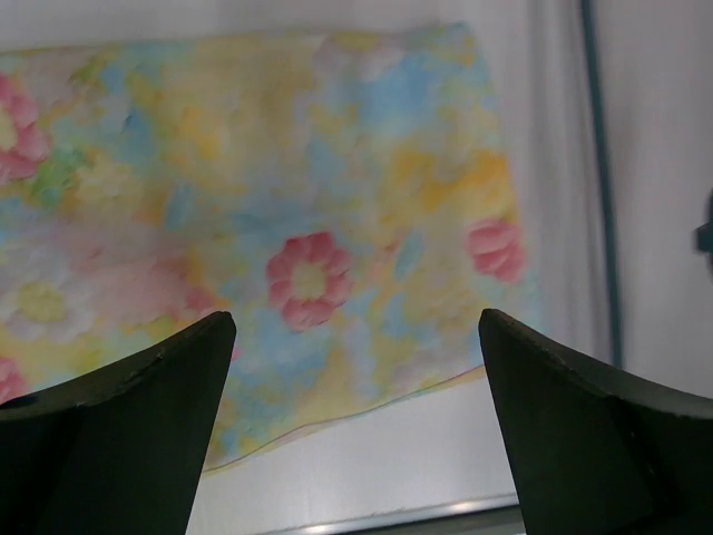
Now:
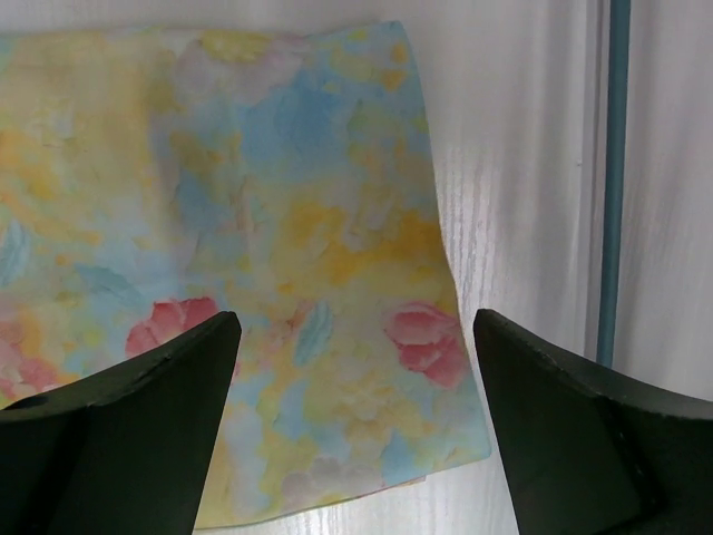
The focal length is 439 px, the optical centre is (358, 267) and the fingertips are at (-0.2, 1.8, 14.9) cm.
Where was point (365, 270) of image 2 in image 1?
[449, 198]
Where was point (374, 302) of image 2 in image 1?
[455, 223]
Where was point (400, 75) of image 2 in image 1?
[471, 56]
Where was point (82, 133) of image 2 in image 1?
[243, 107]
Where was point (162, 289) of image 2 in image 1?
[292, 227]
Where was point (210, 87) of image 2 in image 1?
[338, 70]
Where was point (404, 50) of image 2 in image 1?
[473, 40]
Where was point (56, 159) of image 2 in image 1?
[221, 128]
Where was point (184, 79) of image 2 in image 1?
[319, 65]
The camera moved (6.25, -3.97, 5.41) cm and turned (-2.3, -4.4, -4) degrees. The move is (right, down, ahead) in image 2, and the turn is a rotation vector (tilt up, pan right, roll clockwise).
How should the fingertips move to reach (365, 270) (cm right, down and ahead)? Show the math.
Same point in image 1: (449, 198)
Lens distortion: small
With the camera's turn undone = (449, 198) rotated by (2.3, 4.4, 4) degrees = (491, 186)
Disparity in x = 491 - 365 = 126 px
Pixels from centre = 491 - 358 = 133 px
Depth = (focal length * move right - pixels from centre * move ahead) / disparity = (439 * 6.25 - 133 * 5.41) / 126 = (2743.75 - 719.53) / 126 = 2024.22 / 126 = 16.1 cm
Right of the camera = (x - centre x) * depth / focal length = (365 - 358) * 16.1 / 439 = 0.3 cm
Down from the camera = (y - centre y) * depth / focal length = (270 - 267) * 16.1 / 439 = 0.1 cm
Offset = (right, down, depth) - fingertips = (0.3, 0.1, 16.1) - (-0.2, 1.8, 14.9) = (0.5, -1.7, 1.2) cm
Between the fingers? no
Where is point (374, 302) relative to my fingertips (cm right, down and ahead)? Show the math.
Same point in image 1: (455, 223)
Lens distortion: small
With the camera's turn undone = (455, 223) rotated by (2.3, 4.4, 4) degrees = (495, 212)
Disparity in x = 495 - 374 = 121 px
Pixels from centre = 495 - 358 = 137 px
Depth = (focal length * move right - pixels from centre * move ahead) / disparity = (439 * 6.25 - 137 * 5.41) / 121 = (2743.75 - 741.17) / 121 = 2002.58 / 121 = 16.6 cm
Right of the camera = (x - centre x) * depth / focal length = (374 - 358) * 16.6 / 439 = 0.6 cm
Down from the camera = (y - centre y) * depth / focal length = (302 - 267) * 16.6 / 439 = 1.3 cm
Offset = (right, down, depth) - fingertips = (0.6, 1.3, 16.6) - (-0.2, 1.8, 14.9) = (0.8, -0.5, 1.7) cm
Between the fingers? maybe
